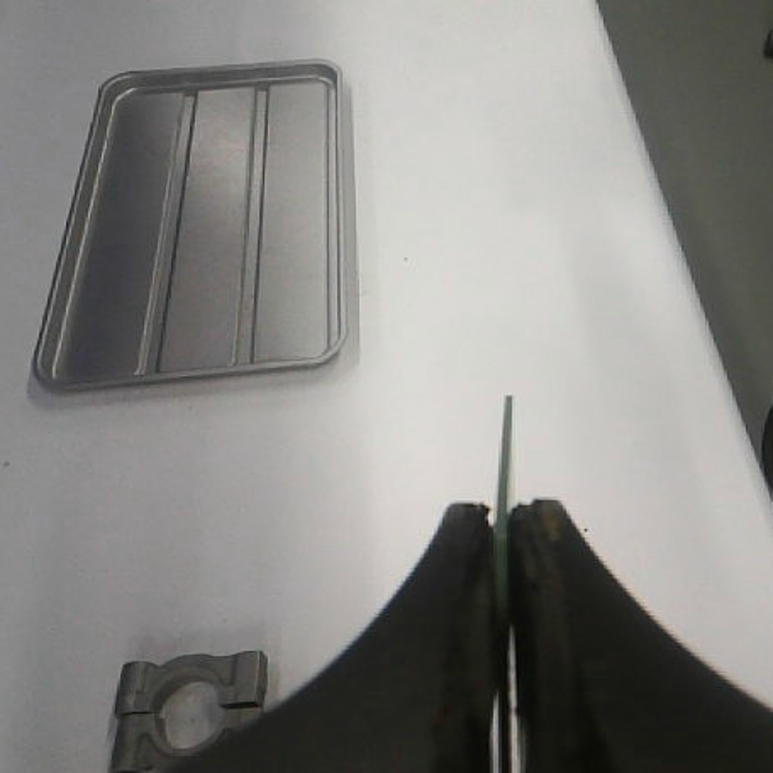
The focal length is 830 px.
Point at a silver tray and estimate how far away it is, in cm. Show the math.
Pixel: (202, 250)
Edges: (67, 226), (341, 223)
Size in pixels = √((341 − 67)² + (226 − 223)²) = 274 px
Physical size ≈ 14.4 cm
Distance from the camera = focal length × physical size / size in pixels = 830 × 14.4 / 274 = 43.6 cm
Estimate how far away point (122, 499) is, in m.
0.365
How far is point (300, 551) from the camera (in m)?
0.351
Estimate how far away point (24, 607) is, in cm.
33.8
